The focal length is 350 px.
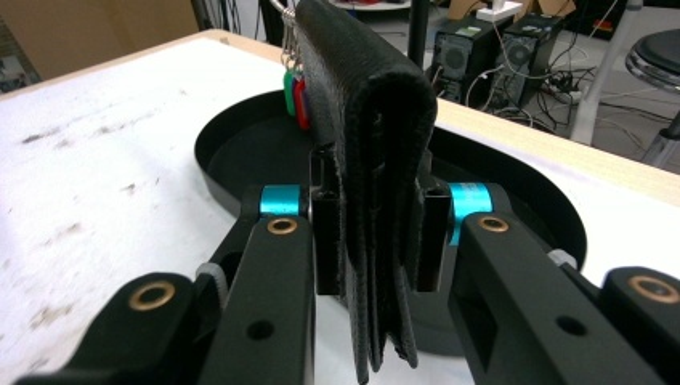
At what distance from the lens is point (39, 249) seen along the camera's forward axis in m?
0.246

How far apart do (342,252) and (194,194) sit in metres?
0.228

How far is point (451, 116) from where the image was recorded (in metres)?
0.380

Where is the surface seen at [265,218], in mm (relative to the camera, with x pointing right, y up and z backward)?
(-16, -6, -78)

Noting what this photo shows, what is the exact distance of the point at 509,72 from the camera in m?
1.436

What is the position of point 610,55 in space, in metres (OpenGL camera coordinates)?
(1.030, 0.520, -1.316)

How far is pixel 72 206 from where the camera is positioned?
10.97 inches

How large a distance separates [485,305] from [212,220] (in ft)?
0.728

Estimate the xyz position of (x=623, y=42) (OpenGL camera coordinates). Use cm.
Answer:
(104.2, 55.0, -127.4)

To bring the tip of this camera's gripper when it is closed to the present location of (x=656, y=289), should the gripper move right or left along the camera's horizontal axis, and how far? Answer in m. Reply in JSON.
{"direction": "right", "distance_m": 0.045}

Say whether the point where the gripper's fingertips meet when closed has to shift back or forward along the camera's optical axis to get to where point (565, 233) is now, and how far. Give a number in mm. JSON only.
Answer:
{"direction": "forward", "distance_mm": 96}

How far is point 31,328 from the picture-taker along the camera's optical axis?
0.201 metres

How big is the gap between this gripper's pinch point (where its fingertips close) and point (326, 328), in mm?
106

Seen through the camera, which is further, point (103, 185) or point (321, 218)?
point (103, 185)

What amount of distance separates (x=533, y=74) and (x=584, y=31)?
110.4cm

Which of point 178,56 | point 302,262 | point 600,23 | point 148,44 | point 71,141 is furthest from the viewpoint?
point 600,23

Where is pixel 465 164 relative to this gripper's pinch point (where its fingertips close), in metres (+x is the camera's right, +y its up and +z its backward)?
(0.090, 0.028, -0.160)

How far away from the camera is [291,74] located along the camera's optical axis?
1.008 feet

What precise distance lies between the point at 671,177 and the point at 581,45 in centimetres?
225.1

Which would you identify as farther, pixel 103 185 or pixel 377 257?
pixel 103 185

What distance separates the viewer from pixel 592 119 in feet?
4.426

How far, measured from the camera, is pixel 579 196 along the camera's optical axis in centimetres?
25.6

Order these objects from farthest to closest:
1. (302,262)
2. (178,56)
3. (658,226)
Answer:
(178,56) → (658,226) → (302,262)

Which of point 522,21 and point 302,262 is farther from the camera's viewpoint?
point 522,21

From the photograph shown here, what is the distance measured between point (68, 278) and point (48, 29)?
1.751 metres

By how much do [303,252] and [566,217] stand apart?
204 millimetres

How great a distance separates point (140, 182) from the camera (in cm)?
29.7
